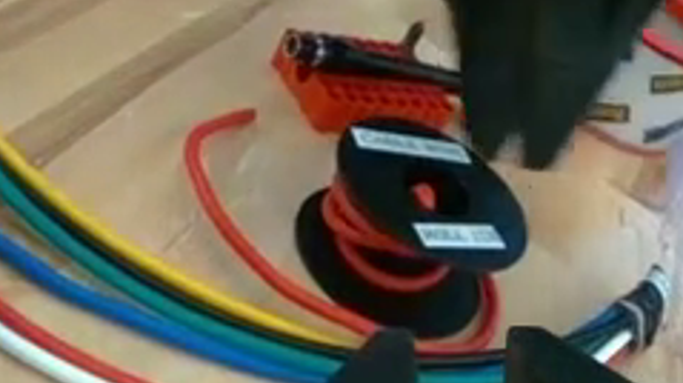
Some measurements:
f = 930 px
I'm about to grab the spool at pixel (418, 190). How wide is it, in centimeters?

~5.2cm.

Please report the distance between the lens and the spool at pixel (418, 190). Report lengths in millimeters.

~287mm.

